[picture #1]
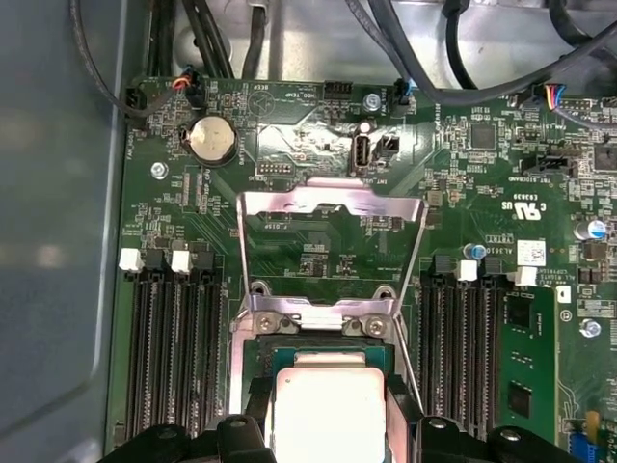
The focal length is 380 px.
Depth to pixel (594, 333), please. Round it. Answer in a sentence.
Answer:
Measured from the camera, pixel (594, 333) is 17 centimetres away.
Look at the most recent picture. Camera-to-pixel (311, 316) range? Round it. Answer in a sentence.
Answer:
Measured from the camera, pixel (311, 316) is 16 centimetres away.
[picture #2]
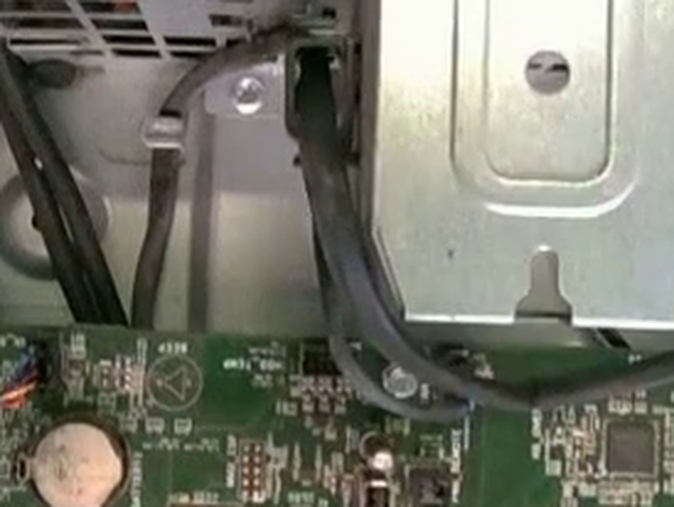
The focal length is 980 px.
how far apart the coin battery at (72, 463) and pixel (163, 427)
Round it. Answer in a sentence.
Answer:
As the crow flies, the coin battery at (72, 463) to pixel (163, 427) is 2 centimetres.
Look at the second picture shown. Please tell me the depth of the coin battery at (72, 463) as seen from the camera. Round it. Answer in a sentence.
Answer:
Relative to the camera, the coin battery at (72, 463) sits at a depth of 21 centimetres.
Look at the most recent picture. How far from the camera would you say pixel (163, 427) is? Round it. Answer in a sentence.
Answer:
Pixel (163, 427) is at a depth of 22 centimetres.
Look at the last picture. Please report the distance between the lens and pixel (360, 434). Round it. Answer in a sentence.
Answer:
Pixel (360, 434) sits 22 centimetres from the camera.
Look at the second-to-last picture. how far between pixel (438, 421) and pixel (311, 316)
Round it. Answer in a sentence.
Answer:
The real-world distance between pixel (438, 421) and pixel (311, 316) is approximately 7 centimetres.
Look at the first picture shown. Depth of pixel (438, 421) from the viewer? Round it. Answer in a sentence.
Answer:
The distance between the camera and pixel (438, 421) comes out to 11 centimetres.
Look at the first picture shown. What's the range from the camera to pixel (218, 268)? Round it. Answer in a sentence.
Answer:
From where the picture was taken, pixel (218, 268) is about 17 centimetres away.
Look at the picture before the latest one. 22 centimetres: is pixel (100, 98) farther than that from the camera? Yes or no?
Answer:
no
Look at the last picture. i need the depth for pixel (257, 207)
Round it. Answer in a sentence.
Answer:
The camera sees pixel (257, 207) at a depth of 23 centimetres.
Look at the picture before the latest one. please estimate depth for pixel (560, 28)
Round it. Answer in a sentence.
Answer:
The depth of pixel (560, 28) is 17 centimetres.
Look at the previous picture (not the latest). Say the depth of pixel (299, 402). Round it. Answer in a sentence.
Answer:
The range from the camera to pixel (299, 402) is 14 centimetres.
